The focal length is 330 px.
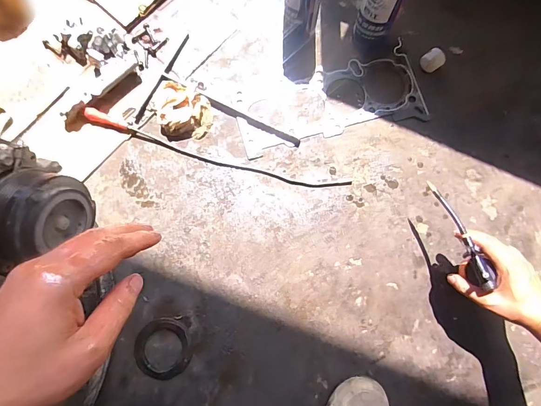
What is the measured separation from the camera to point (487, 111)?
64.6 cm

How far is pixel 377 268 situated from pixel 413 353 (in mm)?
154

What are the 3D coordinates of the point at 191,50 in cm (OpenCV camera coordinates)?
(-15.7, -30.2, 66.1)

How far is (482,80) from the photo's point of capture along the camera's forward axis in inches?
26.18

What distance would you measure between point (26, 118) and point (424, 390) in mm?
874

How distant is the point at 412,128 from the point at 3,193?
62.9 cm

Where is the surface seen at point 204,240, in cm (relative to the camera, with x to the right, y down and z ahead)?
(-11.9, 6.8, 60.1)

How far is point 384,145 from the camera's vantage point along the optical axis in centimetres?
62.8

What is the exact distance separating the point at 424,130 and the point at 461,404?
1.585ft

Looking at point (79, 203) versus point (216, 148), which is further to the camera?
point (216, 148)

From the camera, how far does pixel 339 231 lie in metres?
0.60

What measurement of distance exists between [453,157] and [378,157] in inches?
5.57

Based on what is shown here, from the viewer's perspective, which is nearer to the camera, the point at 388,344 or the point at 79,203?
the point at 79,203

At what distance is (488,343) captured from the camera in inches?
22.59

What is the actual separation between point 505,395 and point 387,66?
0.62 m

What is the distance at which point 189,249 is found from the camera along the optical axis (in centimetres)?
59.9

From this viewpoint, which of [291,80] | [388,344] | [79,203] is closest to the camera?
[79,203]

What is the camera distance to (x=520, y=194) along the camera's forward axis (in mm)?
617

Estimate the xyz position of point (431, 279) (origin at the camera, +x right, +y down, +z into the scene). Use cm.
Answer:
(28.4, 13.5, 59.0)

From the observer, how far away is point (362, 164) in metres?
0.62

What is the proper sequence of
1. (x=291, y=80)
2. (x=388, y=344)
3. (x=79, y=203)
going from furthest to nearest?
(x=291, y=80) > (x=388, y=344) > (x=79, y=203)

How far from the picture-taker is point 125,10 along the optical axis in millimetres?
667
